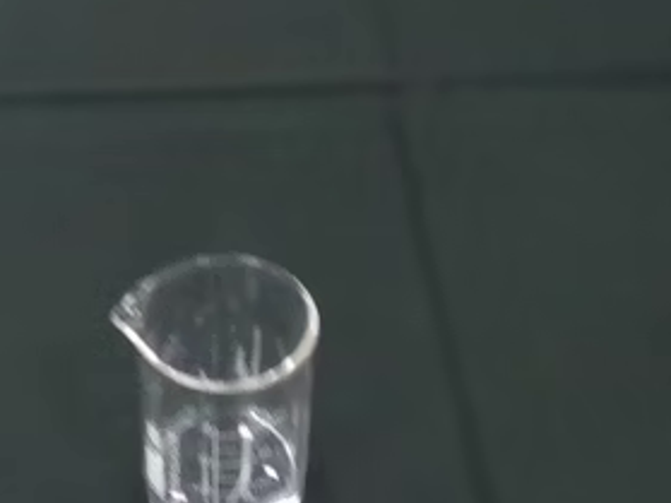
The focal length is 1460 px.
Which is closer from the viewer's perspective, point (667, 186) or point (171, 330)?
point (171, 330)

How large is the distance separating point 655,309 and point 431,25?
0.238m

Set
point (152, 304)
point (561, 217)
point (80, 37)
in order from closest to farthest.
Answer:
1. point (152, 304)
2. point (561, 217)
3. point (80, 37)

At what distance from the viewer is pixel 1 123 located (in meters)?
0.754

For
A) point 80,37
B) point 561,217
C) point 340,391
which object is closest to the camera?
point 340,391

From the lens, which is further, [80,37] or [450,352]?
[80,37]

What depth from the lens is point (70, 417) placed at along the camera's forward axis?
0.617 meters

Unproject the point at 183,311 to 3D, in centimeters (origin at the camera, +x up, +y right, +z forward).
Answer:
(-2.3, -5.8, 56.3)

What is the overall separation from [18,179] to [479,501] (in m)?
0.283

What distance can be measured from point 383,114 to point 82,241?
181 millimetres

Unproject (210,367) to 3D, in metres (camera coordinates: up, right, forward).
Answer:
(-0.046, -0.049, 0.582)

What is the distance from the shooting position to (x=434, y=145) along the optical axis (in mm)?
761

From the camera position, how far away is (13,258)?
2.241 ft

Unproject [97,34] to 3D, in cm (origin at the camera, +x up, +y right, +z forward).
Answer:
(12.2, -13.4, 81.6)

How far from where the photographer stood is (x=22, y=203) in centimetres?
71.1

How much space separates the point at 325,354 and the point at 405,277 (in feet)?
0.207

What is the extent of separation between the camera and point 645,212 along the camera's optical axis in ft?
2.400

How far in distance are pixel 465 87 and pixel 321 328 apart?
0.199 m

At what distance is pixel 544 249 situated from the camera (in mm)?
709

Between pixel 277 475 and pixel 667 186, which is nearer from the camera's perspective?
pixel 277 475

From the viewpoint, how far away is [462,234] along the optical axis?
71.2 cm

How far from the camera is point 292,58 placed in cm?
80.9

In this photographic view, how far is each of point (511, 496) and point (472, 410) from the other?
4.5cm
